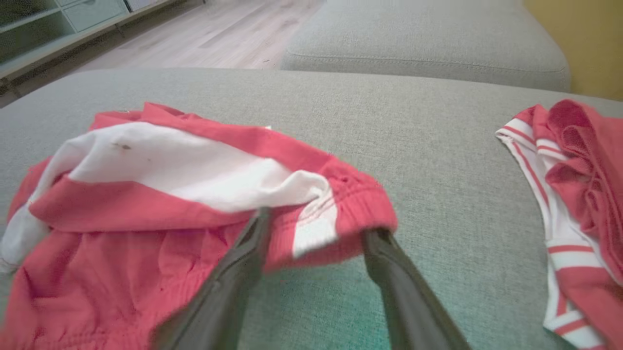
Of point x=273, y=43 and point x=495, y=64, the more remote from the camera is point x=273, y=43.
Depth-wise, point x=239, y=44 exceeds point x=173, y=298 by 138.3 cm.
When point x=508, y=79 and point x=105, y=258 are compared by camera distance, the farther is point x=508, y=79.
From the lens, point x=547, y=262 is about 13.0 cm away.
